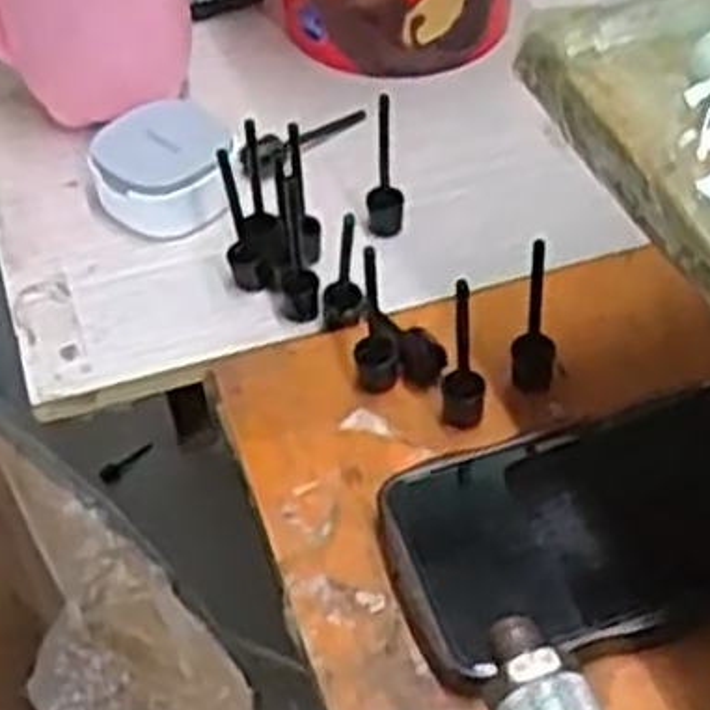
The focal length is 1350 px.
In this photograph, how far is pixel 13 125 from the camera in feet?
1.933

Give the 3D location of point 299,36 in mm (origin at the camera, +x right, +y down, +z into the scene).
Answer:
(-25, -144, 601)

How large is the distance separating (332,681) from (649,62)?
7.87 inches

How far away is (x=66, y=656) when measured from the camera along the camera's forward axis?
0.752 m

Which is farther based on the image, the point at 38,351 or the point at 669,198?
the point at 38,351

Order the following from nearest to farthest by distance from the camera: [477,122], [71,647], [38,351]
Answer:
[38,351]
[477,122]
[71,647]

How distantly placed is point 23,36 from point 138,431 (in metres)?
0.836

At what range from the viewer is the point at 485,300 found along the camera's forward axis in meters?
0.492

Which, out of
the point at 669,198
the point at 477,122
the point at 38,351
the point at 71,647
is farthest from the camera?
the point at 71,647

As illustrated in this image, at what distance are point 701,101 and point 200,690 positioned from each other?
0.469 m

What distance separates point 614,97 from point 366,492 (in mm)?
154

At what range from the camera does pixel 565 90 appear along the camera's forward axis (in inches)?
14.91

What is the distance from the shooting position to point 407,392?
470mm

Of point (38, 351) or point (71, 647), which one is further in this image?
point (71, 647)

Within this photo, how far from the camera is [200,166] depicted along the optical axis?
52.1 cm

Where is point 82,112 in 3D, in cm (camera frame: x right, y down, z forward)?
(-11.6, -10.3, 57.2)

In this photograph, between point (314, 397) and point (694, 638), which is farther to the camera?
point (314, 397)

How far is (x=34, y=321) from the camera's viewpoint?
507mm

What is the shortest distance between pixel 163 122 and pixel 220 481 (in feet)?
2.863

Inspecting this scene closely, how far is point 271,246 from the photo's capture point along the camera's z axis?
505mm

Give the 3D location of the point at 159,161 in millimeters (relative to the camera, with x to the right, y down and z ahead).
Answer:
(-77, -76, 527)

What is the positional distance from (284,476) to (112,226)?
15.0 centimetres

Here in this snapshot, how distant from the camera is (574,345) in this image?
0.471m
